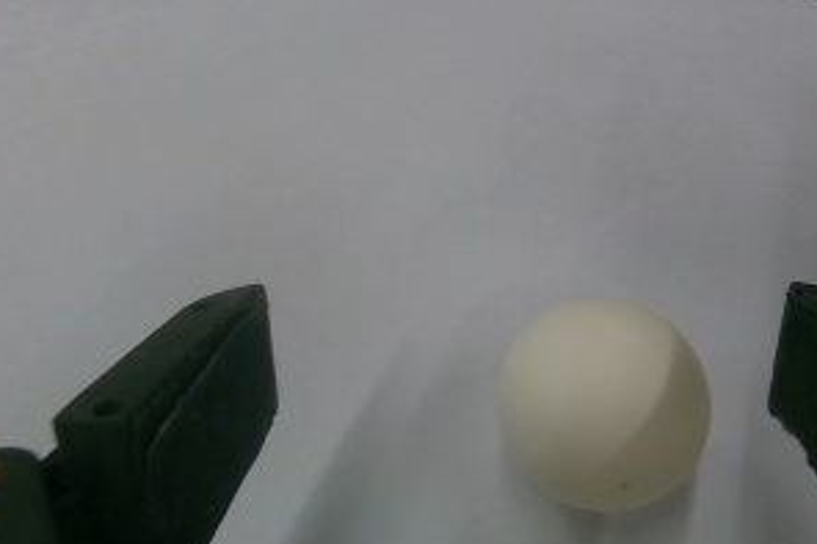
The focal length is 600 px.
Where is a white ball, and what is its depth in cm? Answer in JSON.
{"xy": [605, 390], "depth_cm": 10.1}
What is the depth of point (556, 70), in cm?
23.6
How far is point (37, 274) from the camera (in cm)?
15.6
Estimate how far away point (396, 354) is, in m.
0.147
